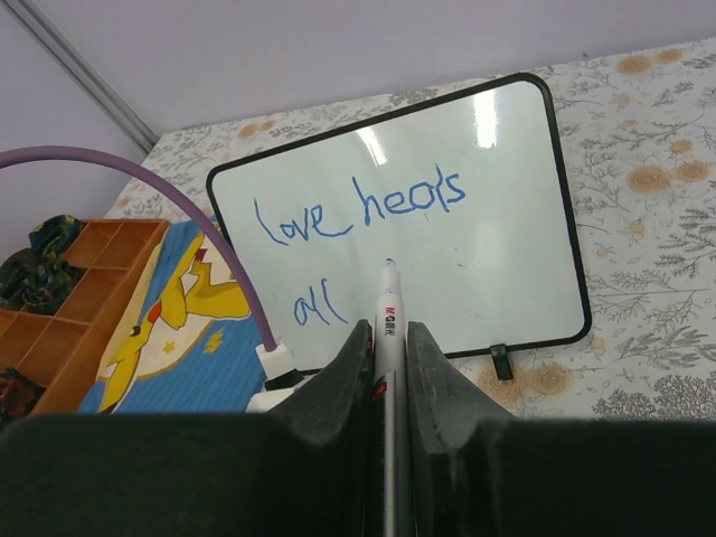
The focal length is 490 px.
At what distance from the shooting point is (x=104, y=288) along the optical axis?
0.683m

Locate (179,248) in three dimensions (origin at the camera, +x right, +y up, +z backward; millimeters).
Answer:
(-243, 27, -684)

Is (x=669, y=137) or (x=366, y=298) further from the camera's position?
(x=669, y=137)

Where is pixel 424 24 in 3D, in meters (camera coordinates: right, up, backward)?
(0.092, 0.335, -0.659)

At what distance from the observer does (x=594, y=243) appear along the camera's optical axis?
0.456m

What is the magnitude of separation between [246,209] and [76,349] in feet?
1.055

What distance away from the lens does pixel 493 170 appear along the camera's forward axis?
1.159ft

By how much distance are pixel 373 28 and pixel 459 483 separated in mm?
733

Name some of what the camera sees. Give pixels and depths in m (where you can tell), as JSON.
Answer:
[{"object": "wooden compartment tray", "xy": [52, 323], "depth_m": 0.656}, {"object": "white marker", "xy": [388, 314], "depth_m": 0.152}, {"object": "purple cable", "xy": [141, 168]}, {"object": "whiteboard", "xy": [499, 257], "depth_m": 0.373}]

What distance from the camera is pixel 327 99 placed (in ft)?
2.679

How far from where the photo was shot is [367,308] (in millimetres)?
429

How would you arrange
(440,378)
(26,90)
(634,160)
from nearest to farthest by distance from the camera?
(440,378) < (634,160) < (26,90)

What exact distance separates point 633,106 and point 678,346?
31.1cm

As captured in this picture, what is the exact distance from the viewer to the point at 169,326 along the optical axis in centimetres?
60.6

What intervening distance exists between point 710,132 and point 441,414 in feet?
1.831

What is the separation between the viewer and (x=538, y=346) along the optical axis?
387 millimetres

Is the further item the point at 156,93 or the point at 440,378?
the point at 156,93

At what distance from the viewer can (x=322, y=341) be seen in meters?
0.457
